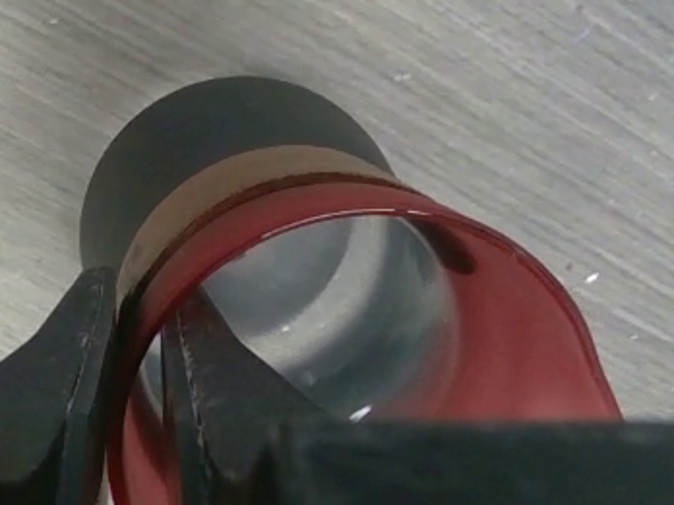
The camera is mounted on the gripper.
The spot at (82, 355) or the red cup located at (485, 335), farther from camera?
Answer:
The red cup located at (485, 335)
Need depth of the spot at (444, 169) from the camera. A rough figure will do.
Answer:
276 mm
Please estimate how far the spot at (66, 444) lies from the red cup located at (485, 335). A rough figure will do.
Answer:
100 mm
Say the depth of the spot at (66, 444). A rough figure will do.
Answer:
74 mm
Estimate the camera's range to the spot at (593, 389). A rough figure will do.
Answer:
146 mm
From the camera's point of view, which is nearer: the spot at (78, 188) or the spot at (616, 329)?
Answer:
The spot at (78, 188)
